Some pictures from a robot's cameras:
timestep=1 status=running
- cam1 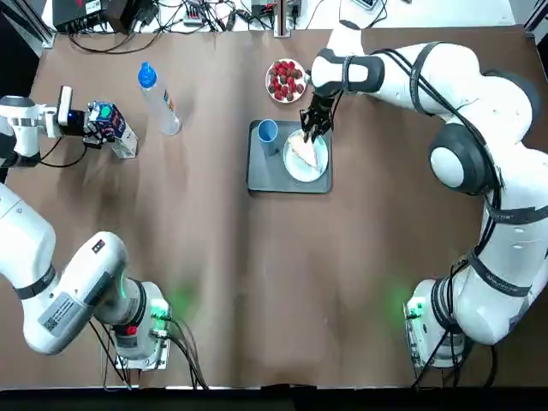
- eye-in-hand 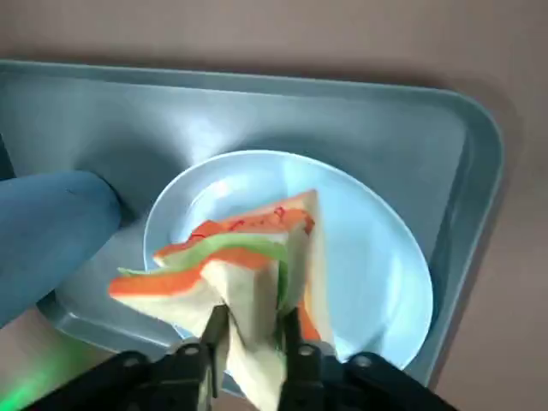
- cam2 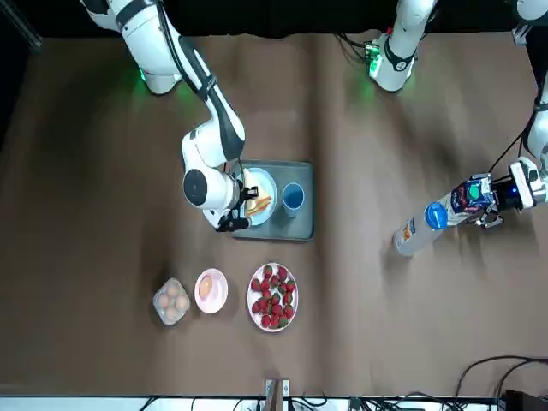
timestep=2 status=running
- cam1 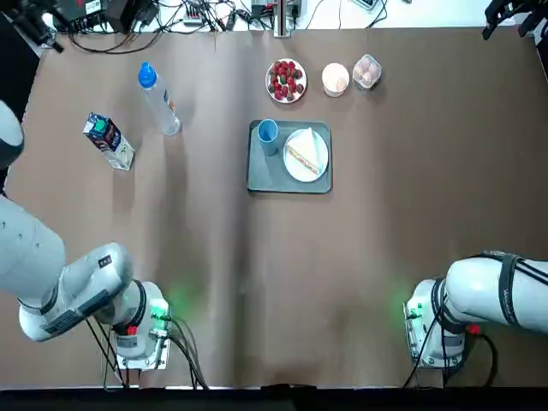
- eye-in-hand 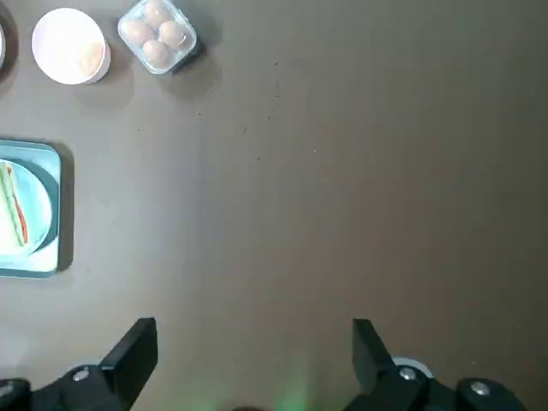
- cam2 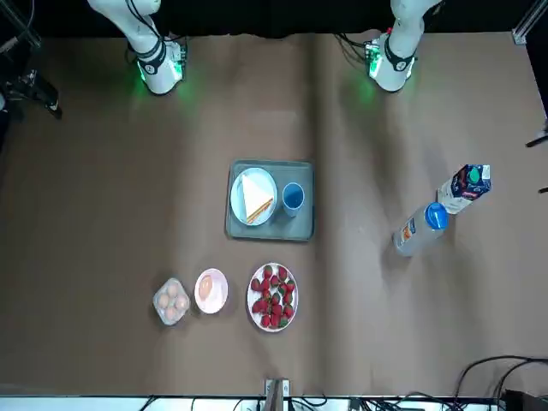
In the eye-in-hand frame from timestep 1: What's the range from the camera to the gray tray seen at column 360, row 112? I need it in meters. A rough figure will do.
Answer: 0.17 m
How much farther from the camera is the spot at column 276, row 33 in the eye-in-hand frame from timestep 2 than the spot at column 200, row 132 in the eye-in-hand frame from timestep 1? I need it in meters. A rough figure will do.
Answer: 0.38 m
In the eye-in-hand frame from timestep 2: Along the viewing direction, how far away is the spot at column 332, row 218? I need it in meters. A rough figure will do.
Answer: 0.62 m
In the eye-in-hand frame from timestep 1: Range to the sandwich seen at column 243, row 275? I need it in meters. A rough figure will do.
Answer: 0.13 m
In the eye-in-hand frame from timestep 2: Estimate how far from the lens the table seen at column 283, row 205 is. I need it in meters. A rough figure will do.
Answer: 0.62 m
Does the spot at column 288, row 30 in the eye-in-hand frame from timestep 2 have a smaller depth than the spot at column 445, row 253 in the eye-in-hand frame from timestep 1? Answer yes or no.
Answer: No
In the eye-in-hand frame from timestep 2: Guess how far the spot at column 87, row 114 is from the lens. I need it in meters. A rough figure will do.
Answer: 0.59 m
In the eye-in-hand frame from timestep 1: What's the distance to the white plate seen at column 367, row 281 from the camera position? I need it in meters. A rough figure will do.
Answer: 0.20 m
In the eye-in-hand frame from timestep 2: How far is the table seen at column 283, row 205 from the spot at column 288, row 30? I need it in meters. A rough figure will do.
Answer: 0.31 m
